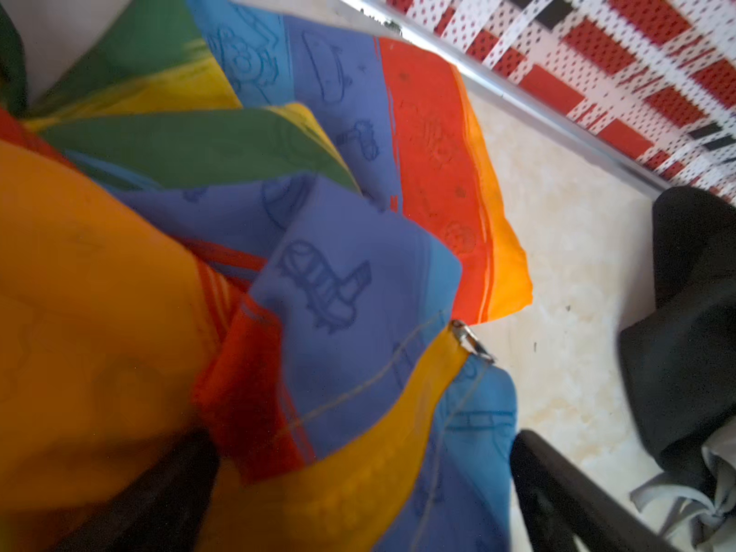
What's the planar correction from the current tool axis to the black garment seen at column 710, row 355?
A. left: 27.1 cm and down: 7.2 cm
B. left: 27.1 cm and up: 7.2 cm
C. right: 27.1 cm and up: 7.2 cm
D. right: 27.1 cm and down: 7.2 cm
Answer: D. right: 27.1 cm and down: 7.2 cm
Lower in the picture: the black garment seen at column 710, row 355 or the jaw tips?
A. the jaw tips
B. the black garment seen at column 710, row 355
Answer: A. the jaw tips
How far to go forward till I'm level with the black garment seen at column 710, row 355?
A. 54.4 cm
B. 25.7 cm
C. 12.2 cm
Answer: C. 12.2 cm
